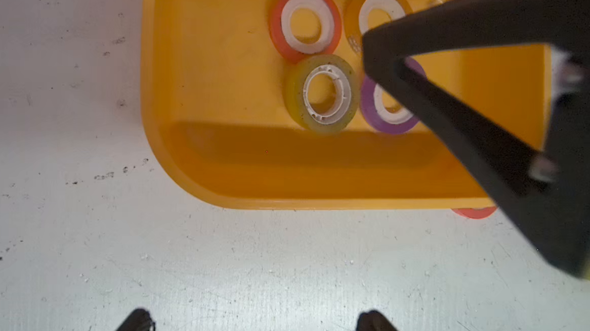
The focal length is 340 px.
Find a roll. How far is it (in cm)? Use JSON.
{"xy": [327, 65], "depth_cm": 22.7}
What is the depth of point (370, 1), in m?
0.252
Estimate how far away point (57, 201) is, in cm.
20.9
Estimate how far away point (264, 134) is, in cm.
23.9
